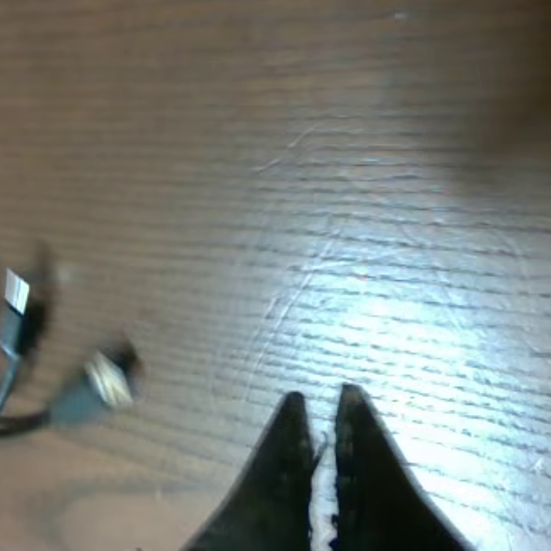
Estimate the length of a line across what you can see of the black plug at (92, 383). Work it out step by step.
Real size ≈ 2.0 cm
Edges: (85, 364), (104, 413)
Size in pixels = sqrt((104 - 85)^2 + (413 - 364)^2) = 53 px
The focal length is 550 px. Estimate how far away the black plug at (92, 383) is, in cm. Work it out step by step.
Distance = focal length * real size / size in pixels = 550 * 2.0 / 53 = 20.8 cm
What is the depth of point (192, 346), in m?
0.18
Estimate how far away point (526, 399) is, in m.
0.14
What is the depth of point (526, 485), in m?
0.15
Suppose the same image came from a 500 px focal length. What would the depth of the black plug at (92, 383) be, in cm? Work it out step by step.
Distance = focal length * real size / size in pixels = 500 * 2.0 / 53 = 18.9 cm
